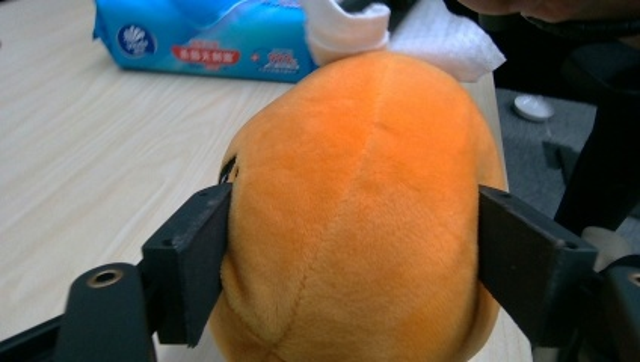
- depth of the orange plush ball near (363, 210)
A rough figure will do.
- Approximately 7 centimeters
- For my depth test, please say which of the surface at (106, 14) and the surface at (461, 290) is the farther object.
- The surface at (106, 14)
- What's the distance from my viewpoint to the surface at (396, 306)? A rough figure will do.
- Approximately 7 centimeters
- The surface at (47, 94) — depth? A rough figure will do.
- Approximately 28 centimeters
- Quick one: depth of the surface at (593, 285)? A rough figure will do.
- Approximately 6 centimeters
- Checking: how far is the surface at (338, 139) from my camera right now? A rough figure will do.
- Approximately 8 centimeters
- Give the depth of the surface at (320, 246) relative to the camera. A rough figure will do.
- Approximately 7 centimeters
